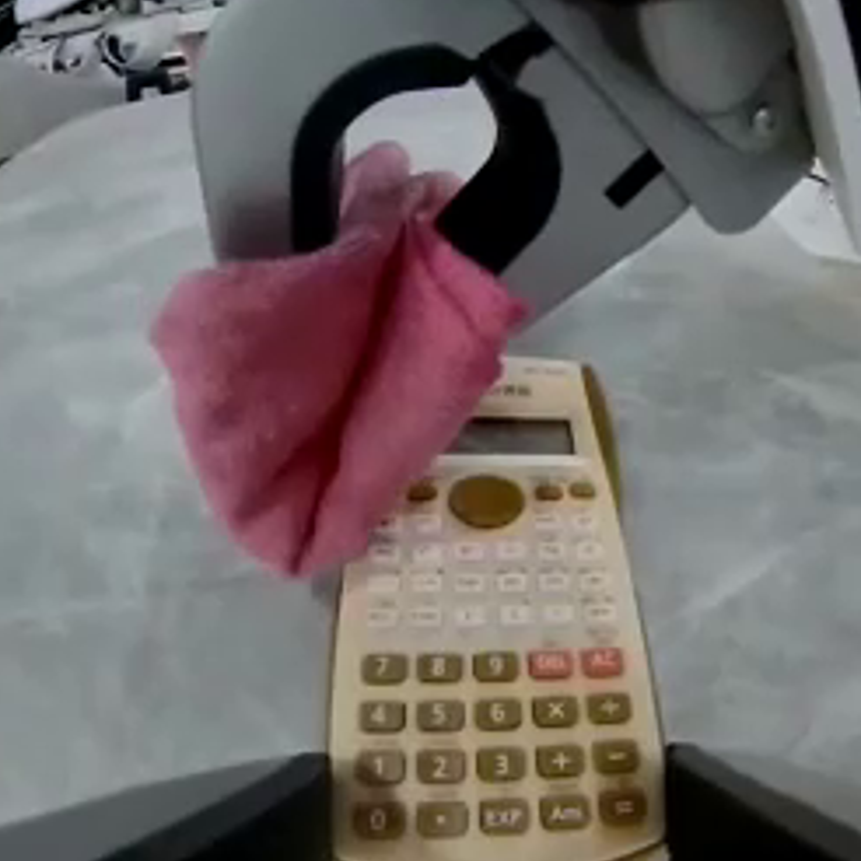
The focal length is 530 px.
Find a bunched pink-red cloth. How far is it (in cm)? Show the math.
Pixel: (323, 383)
Edge pixels: (271, 259), (423, 474)
Apparent size = sqrt((423 - 271)**2 + (474 - 259)**2) = 263 px
Physical size ~ 6.0 cm
Distance from the camera = focal length * physical size / apparent size = 530 * 6.0 / 263 = 12.1 cm
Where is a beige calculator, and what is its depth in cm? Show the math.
Pixel: (488, 628)
Edge pixels: (333, 638), (640, 609)
Apparent size = sqrt((640 - 333)**2 + (638 - 609)**2) = 308 px
Physical size ~ 7.6 cm
Distance from the camera = focal length * physical size / apparent size = 530 * 7.6 / 308 = 13.1 cm
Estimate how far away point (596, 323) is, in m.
0.23
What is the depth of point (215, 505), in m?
0.12
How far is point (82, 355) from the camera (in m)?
0.19
